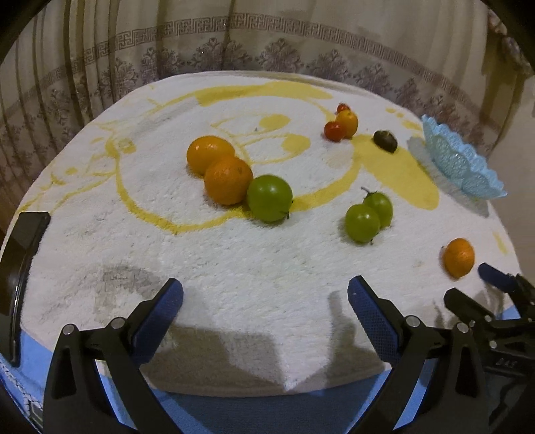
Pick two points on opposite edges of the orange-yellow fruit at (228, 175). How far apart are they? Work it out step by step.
Actual size ≈ 3.8 cm
Edge pixels: (218, 203), (236, 157)
Apparent size = √((236 - 218)² + (203 - 157)²) = 49 px
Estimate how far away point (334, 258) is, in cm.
14.2
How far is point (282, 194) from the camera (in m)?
0.141
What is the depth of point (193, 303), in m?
0.111
